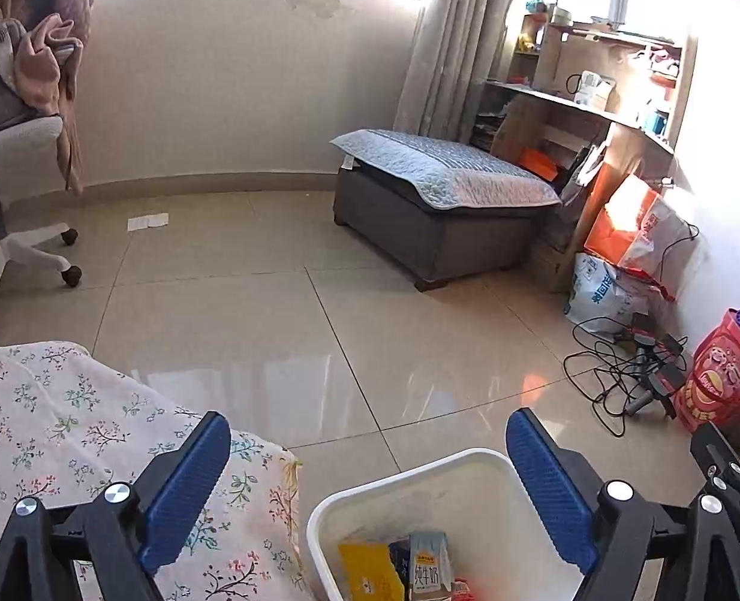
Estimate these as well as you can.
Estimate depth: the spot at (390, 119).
about 1.66 meters
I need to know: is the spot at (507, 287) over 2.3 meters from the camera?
no
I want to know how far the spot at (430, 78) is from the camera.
about 1.33 meters
